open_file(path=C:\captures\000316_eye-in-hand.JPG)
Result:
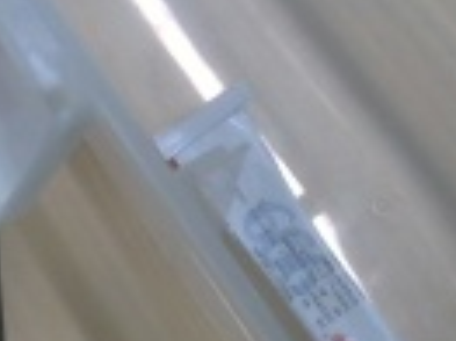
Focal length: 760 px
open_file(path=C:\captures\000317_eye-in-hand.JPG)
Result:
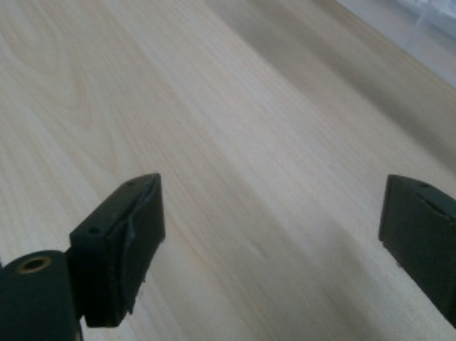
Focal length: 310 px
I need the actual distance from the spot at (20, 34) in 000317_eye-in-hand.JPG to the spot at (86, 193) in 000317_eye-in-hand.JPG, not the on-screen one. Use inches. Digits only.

4.8

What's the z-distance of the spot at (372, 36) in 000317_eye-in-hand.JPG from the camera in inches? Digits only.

6.3

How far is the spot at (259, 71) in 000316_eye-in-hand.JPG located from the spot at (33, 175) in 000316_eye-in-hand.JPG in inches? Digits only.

4.2

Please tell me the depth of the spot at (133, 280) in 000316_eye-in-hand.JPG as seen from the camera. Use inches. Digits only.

9.5

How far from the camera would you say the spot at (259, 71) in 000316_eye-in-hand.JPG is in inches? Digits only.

10.4

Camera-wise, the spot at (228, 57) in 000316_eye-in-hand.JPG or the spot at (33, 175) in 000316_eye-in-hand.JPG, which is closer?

spot at (33, 175) in 000316_eye-in-hand.JPG

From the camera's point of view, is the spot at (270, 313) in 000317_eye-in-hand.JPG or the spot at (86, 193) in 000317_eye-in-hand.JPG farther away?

spot at (86, 193) in 000317_eye-in-hand.JPG

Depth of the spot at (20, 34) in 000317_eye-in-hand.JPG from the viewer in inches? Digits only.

7.7

